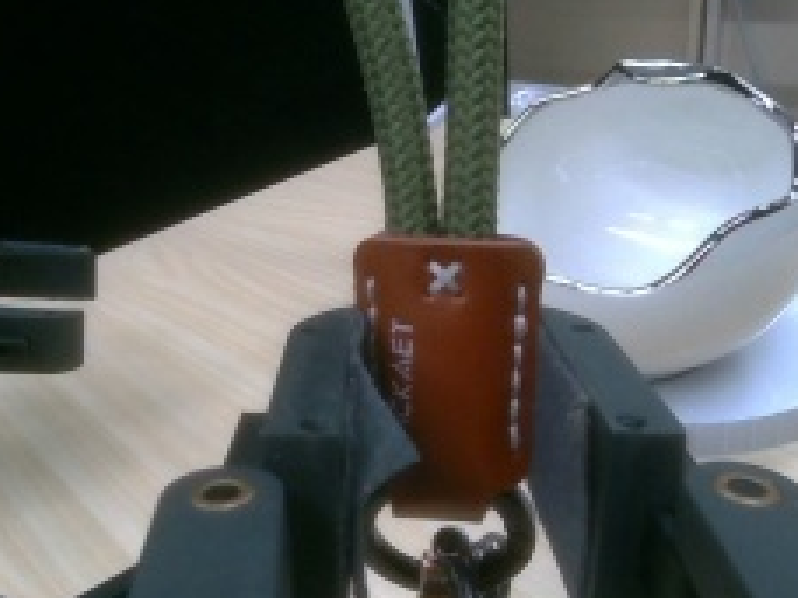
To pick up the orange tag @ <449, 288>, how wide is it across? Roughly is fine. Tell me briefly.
Best guess: 2 centimetres.
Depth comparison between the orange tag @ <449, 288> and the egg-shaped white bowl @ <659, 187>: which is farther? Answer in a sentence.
The egg-shaped white bowl is farther.
